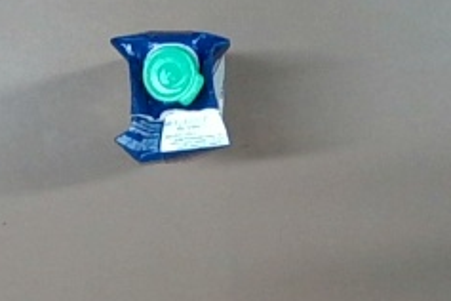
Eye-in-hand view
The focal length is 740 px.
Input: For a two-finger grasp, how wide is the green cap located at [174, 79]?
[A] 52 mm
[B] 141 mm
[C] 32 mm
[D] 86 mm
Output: [C] 32 mm
